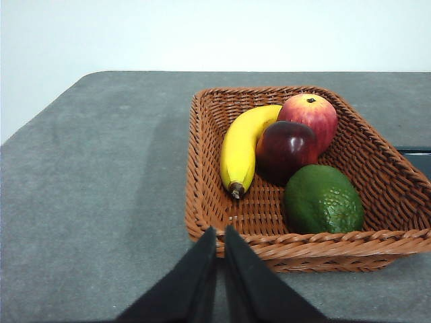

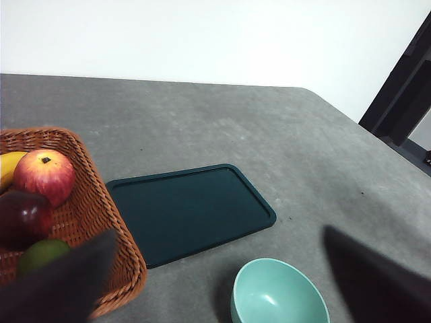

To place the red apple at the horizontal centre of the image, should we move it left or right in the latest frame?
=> right
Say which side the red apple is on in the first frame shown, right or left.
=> right
